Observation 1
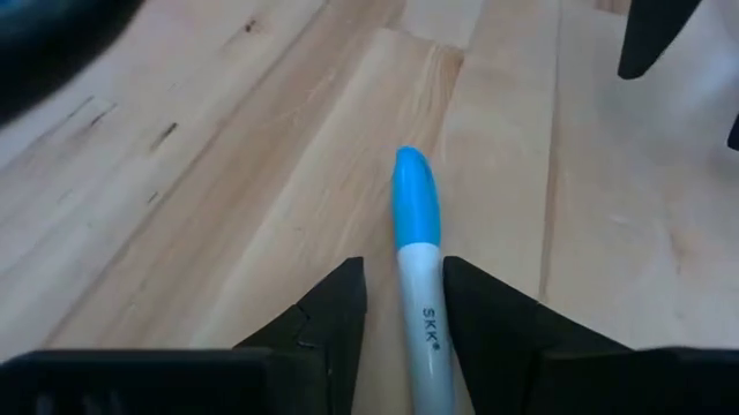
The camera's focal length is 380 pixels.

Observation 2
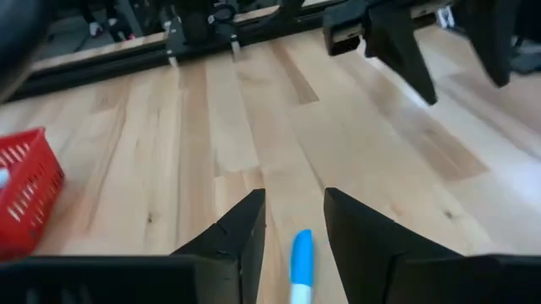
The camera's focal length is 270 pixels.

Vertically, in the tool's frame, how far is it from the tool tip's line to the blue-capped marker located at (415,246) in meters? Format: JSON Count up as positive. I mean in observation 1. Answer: {"up_m": 0.011}
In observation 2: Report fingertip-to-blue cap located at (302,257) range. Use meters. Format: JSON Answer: {"result_m": 0.082}
